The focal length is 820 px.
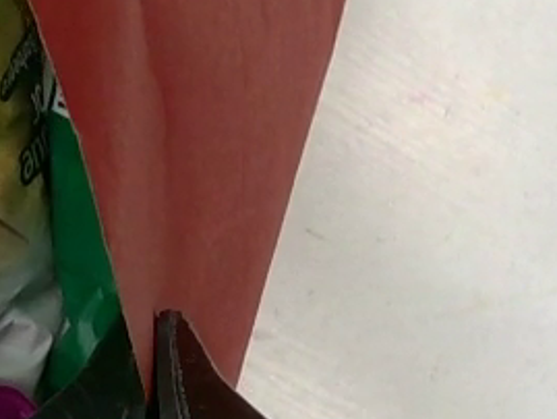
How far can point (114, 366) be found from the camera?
110 mm

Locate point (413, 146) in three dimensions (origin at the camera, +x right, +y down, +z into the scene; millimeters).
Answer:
(64, -31, 414)

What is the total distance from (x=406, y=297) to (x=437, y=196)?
0.176 feet

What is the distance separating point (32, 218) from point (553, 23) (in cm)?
32.4

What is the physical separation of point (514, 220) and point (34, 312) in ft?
1.016

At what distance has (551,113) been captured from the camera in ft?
1.389

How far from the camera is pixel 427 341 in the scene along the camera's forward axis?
0.432 meters

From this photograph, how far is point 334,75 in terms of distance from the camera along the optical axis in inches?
15.84

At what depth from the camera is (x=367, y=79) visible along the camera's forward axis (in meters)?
0.406

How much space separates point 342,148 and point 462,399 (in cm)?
14.8

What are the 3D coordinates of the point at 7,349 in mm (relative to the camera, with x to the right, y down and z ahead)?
(-57, 30, 166)

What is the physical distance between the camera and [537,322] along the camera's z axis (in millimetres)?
440

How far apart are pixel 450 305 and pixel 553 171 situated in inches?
3.31

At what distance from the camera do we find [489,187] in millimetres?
424

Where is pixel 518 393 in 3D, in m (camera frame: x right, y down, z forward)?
(0.124, 0.096, 0.445)

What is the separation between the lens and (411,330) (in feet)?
1.409

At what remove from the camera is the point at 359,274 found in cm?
42.0
